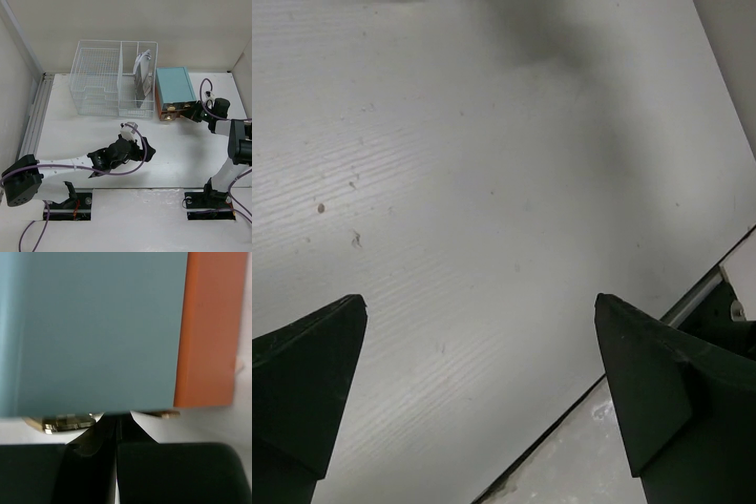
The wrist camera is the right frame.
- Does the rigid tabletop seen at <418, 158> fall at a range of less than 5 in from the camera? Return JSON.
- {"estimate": false}
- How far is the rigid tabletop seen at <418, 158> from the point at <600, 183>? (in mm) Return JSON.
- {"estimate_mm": 180}
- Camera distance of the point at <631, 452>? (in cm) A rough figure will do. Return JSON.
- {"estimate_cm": 11}
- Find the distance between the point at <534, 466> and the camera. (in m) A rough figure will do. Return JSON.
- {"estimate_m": 0.29}
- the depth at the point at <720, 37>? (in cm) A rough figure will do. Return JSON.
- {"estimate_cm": 56}
